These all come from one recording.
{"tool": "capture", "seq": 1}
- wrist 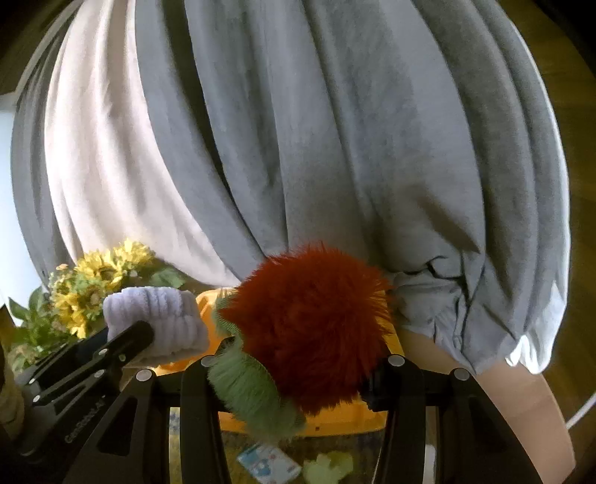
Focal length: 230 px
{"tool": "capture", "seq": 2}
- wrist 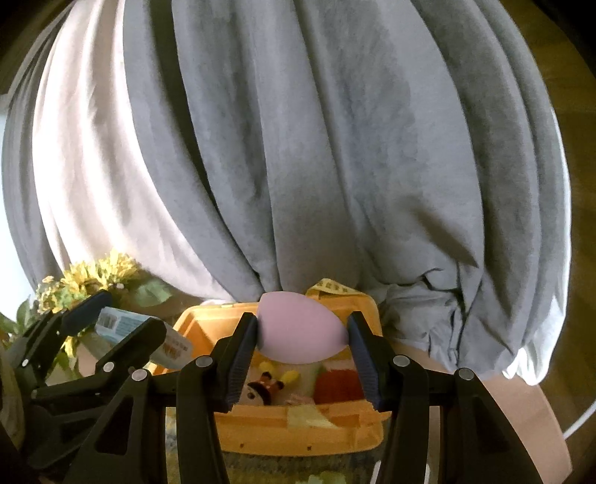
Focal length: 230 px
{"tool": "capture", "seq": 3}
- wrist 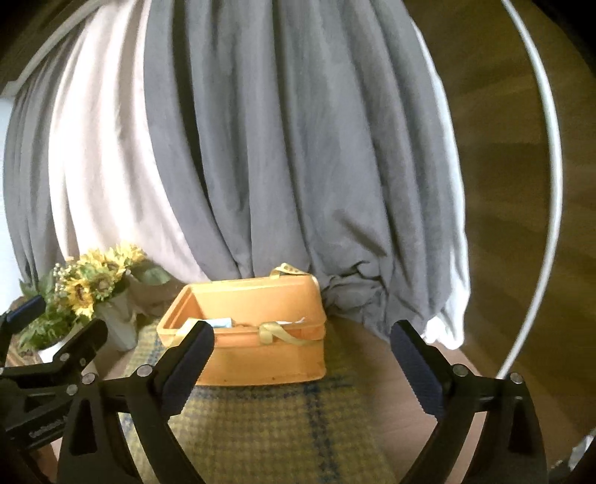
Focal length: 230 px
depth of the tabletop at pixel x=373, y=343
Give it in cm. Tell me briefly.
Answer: Estimated at 48 centimeters.
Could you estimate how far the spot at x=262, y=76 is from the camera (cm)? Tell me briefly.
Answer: Estimated at 36 centimeters.
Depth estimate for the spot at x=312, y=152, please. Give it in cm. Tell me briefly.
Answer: Depth: 46 centimeters.
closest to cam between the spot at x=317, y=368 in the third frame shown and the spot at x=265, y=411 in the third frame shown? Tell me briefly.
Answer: The spot at x=265, y=411 in the third frame shown is nearer.
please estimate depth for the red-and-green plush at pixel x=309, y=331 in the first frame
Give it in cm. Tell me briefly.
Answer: 7 centimeters, roughly.
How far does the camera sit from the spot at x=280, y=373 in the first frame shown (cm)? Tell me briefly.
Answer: Maybe 7 centimeters.
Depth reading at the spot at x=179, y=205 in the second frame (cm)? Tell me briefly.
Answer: 33 centimeters, roughly.
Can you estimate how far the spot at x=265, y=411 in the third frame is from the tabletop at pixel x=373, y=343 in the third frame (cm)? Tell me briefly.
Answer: Straight line: 29 centimeters.
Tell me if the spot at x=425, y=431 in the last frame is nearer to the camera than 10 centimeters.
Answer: nope
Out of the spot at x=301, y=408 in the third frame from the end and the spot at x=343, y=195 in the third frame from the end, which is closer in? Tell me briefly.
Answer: The closer one is the spot at x=301, y=408 in the third frame from the end.
